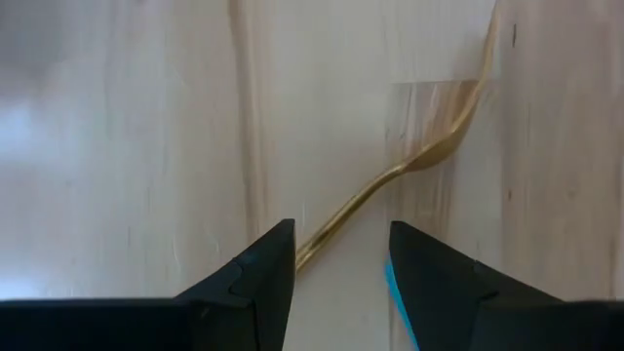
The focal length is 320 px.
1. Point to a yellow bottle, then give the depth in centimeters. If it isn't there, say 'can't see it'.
can't see it
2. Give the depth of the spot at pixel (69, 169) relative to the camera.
The spot at pixel (69, 169) sits about 13.5cm away.
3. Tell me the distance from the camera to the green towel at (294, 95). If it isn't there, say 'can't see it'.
can't see it
